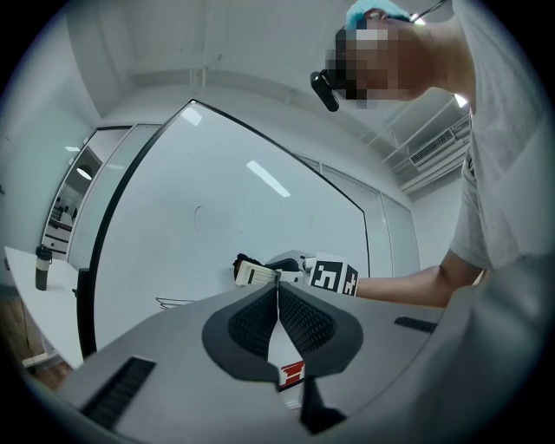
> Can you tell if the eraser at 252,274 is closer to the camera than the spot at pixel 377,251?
Yes.
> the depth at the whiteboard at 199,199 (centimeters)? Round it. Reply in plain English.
The estimated depth of the whiteboard at 199,199 from the camera is 28 cm.
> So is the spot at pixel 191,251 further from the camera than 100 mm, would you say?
Yes.
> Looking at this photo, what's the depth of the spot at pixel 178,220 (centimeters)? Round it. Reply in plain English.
The spot at pixel 178,220 lies at roughly 24 cm from the camera.
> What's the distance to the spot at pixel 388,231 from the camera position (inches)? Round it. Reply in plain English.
The spot at pixel 388,231 has a depth from the camera of 57 in.
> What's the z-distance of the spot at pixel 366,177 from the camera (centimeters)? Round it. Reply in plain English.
From the viewpoint of this photo, the spot at pixel 366,177 is 168 cm away.
